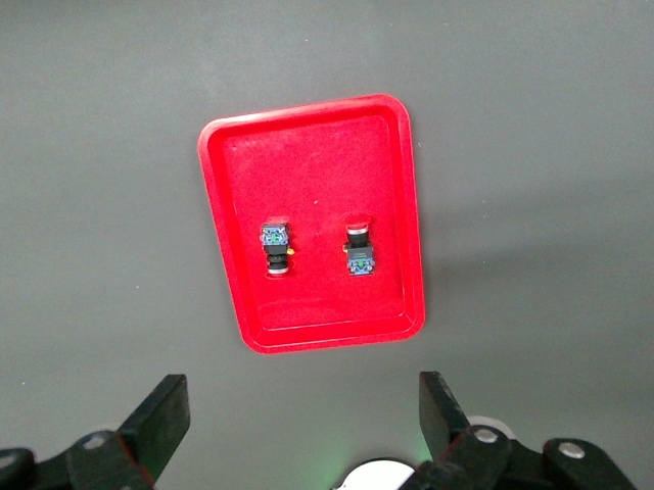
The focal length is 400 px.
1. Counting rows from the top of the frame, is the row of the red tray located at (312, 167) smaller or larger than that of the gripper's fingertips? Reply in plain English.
The row number is smaller for the red tray located at (312, 167).
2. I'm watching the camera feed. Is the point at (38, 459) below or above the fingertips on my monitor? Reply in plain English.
In the picture, the point at (38, 459) is below the fingertips.
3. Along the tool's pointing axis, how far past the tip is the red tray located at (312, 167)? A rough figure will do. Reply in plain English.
The forward offset of the red tray located at (312, 167) from the gripper's fingertips along the gripper's pointing direction is 15 inches.
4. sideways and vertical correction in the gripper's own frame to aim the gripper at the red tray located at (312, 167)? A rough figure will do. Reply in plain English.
The alignment correction needed for the red tray located at (312, 167) in the tool frame is 1 inch left and 5 inches up.
